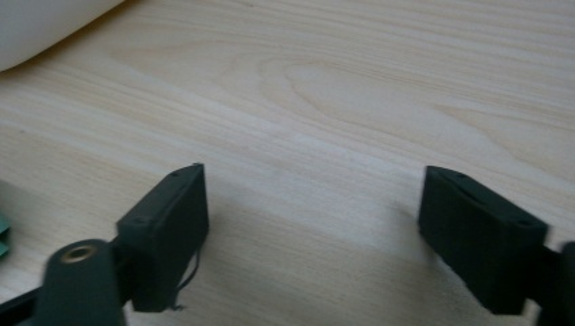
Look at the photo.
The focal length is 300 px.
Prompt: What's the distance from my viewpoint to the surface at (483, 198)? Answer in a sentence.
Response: Measured from the camera, the surface at (483, 198) is 0.067 meters away.

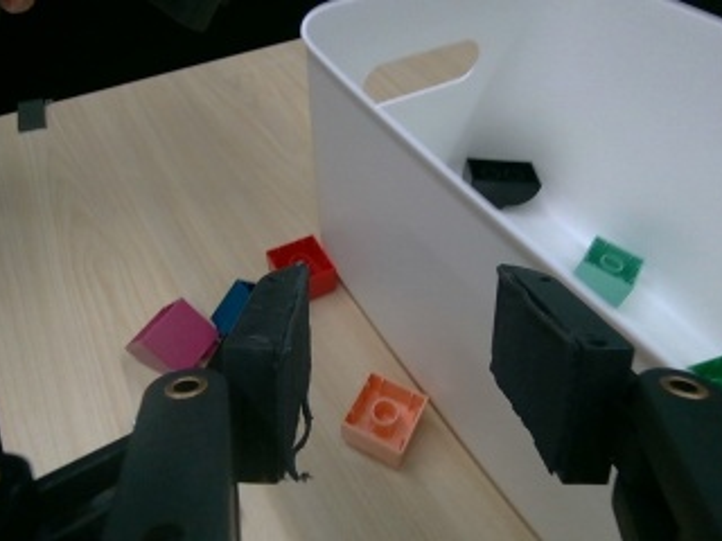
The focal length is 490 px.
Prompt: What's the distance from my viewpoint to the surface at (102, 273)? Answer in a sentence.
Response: Measured from the camera, the surface at (102, 273) is 0.307 meters away.

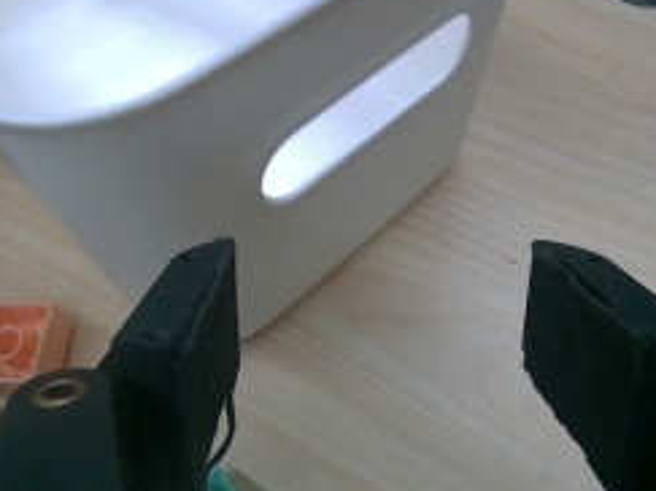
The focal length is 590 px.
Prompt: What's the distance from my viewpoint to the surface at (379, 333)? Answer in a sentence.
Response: Measured from the camera, the surface at (379, 333) is 0.241 meters away.

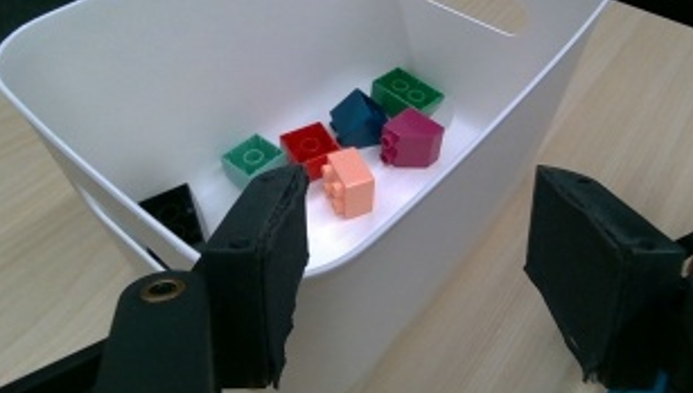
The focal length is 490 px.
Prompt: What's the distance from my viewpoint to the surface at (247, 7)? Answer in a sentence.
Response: Measured from the camera, the surface at (247, 7) is 0.293 meters away.

